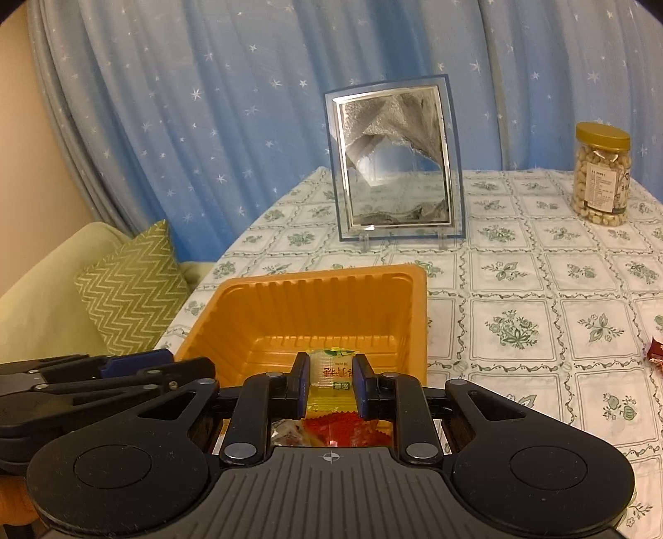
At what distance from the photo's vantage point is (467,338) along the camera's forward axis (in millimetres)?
265

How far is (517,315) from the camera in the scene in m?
0.264

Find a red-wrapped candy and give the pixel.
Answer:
(655, 353)

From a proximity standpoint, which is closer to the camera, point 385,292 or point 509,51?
point 385,292

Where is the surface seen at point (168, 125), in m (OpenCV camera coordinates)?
(-0.518, -0.517, 0.794)

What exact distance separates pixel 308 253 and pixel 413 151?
0.676 feet

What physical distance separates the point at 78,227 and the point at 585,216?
1.664 m

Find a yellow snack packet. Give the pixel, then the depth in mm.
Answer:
[332, 373], 126 mm

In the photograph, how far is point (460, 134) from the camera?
21.21 inches

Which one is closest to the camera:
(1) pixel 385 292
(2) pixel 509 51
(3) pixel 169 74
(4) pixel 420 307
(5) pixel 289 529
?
(5) pixel 289 529

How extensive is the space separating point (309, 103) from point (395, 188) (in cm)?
40.4

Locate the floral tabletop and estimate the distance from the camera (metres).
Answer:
[518,290], 0.287 metres

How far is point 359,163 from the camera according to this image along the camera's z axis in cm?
39.1

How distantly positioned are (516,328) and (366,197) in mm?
253

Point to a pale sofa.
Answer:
(46,302)

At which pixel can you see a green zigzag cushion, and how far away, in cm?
(133, 290), 77.0 cm

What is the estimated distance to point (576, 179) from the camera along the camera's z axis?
1.121 feet

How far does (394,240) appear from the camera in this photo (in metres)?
0.418

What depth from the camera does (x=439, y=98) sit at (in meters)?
0.321

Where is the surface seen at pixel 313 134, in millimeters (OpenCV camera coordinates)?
(-42, -363, 679)

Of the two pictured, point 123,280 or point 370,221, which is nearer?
point 370,221

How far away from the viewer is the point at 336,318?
30.2 cm
